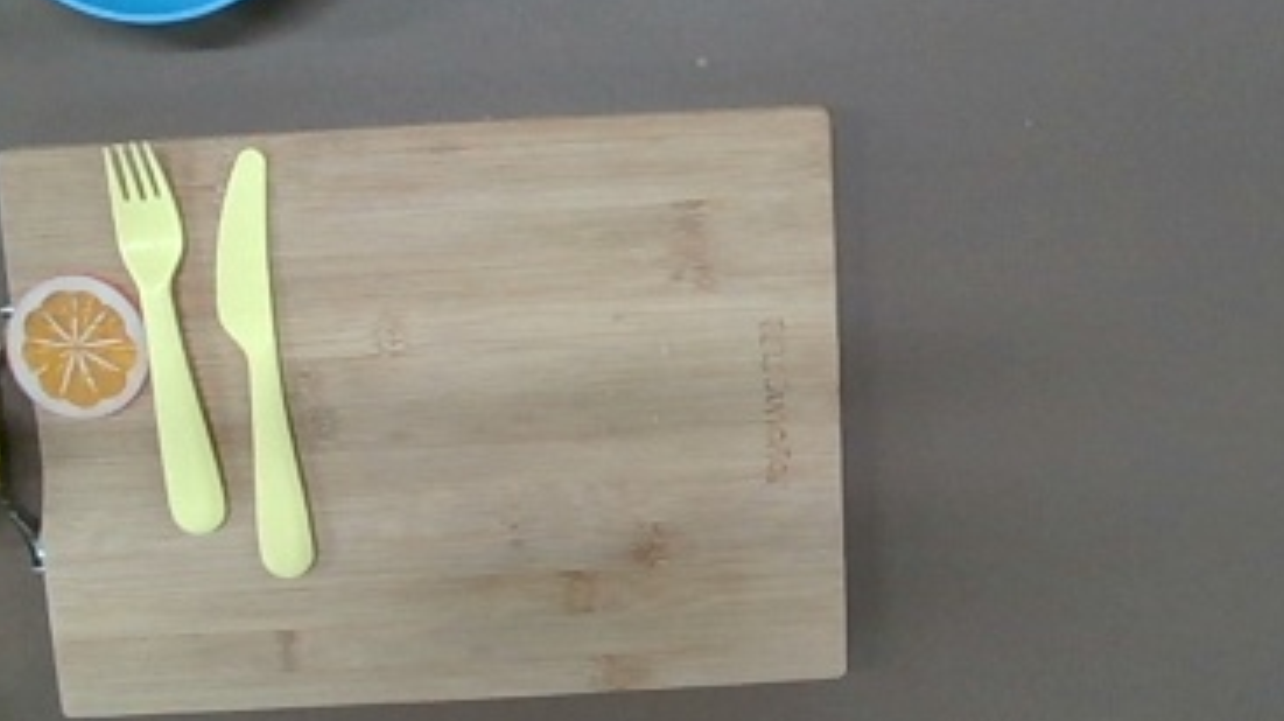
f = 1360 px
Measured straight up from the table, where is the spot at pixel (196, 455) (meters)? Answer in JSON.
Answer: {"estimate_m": 0.017}
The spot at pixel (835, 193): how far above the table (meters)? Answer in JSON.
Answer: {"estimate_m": 0.000}
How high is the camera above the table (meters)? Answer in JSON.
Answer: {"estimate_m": 0.549}
